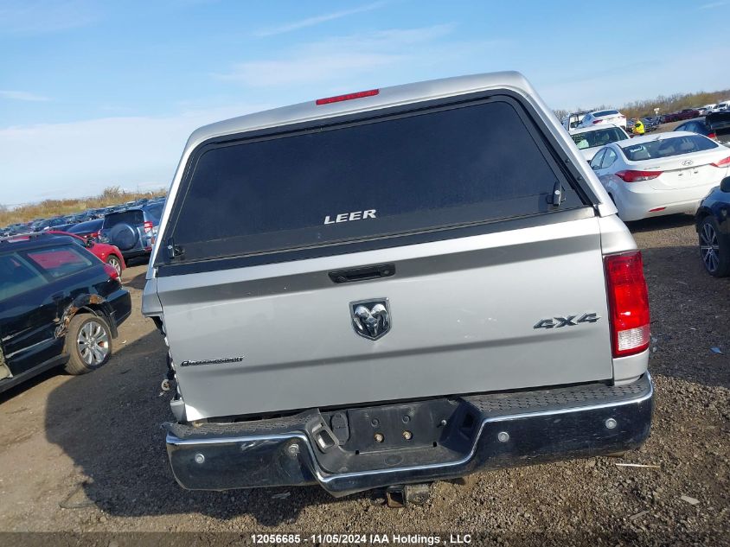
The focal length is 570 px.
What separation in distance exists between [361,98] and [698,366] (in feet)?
11.4

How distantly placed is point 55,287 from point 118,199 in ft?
243

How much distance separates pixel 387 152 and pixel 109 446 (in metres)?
3.60

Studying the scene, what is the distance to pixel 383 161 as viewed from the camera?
2.86 meters

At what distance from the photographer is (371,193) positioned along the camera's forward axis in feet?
9.14

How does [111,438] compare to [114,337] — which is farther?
[114,337]

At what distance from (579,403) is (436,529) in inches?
47.2

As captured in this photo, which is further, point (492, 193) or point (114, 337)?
point (114, 337)

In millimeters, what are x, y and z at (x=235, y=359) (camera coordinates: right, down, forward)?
(-614, 406, 2696)

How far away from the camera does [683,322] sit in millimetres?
5447

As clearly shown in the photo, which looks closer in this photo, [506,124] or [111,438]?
[506,124]

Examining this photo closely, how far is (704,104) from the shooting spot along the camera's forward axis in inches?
3008

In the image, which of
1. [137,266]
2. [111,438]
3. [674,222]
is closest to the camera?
[111,438]

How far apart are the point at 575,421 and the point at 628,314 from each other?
52cm

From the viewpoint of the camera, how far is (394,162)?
9.32ft

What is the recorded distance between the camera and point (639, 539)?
2.78 m

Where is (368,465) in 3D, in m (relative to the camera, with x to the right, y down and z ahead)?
(0.01, 0.87, 2.57)

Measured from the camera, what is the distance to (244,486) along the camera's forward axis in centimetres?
266

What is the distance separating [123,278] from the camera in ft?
49.3

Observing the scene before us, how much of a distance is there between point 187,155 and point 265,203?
552 millimetres

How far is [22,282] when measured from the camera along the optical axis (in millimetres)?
6374

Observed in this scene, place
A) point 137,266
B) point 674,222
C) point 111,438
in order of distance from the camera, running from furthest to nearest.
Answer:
point 137,266 → point 674,222 → point 111,438

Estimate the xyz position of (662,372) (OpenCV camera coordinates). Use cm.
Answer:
(237, 78, 451)
